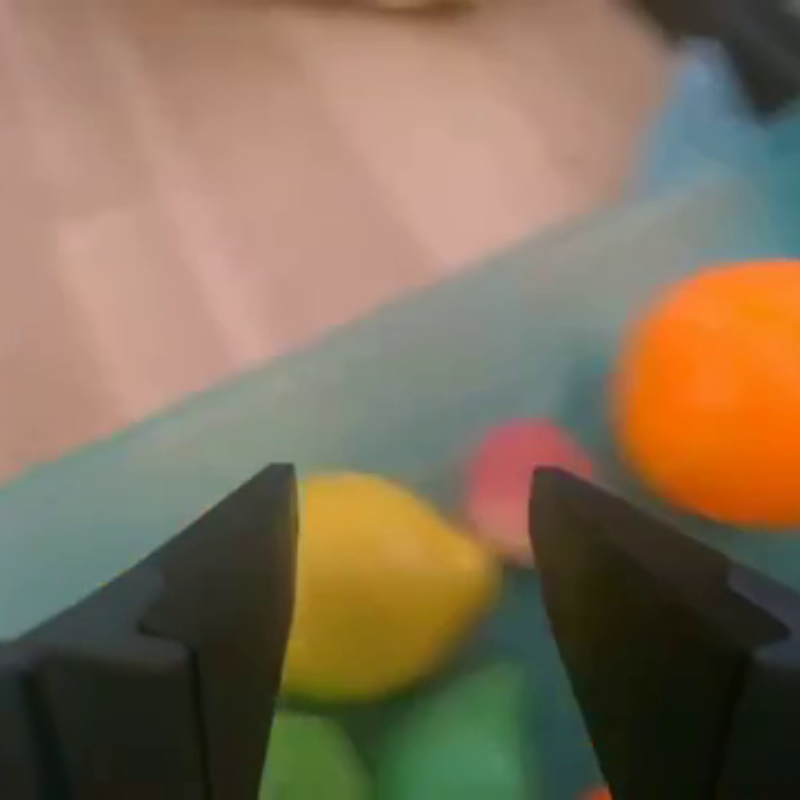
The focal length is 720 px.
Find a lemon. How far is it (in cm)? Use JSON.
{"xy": [398, 576], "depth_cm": 12.4}
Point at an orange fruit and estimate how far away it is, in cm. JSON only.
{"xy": [783, 390], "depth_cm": 12.5}
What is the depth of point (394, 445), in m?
0.18
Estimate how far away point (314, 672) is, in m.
0.13
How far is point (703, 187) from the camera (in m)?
0.19
